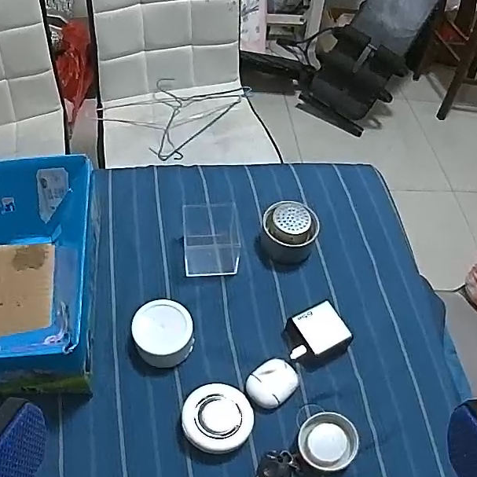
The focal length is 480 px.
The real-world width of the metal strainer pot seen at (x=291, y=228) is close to 7.0 centimetres.
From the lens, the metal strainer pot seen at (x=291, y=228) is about 59.5 centimetres away.
